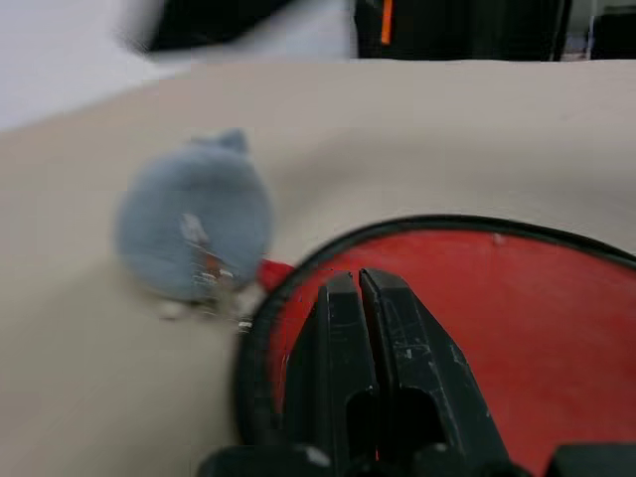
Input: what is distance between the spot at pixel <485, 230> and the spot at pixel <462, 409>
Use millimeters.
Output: roughly 170 millimeters
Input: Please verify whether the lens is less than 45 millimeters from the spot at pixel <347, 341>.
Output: no
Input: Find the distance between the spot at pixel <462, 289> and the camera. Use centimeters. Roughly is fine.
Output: roughly 18 centimeters
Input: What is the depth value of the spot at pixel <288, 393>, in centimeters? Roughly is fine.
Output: roughly 7 centimeters
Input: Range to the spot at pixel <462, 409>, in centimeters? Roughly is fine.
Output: roughly 6 centimeters
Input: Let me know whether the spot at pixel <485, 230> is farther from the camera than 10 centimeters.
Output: yes
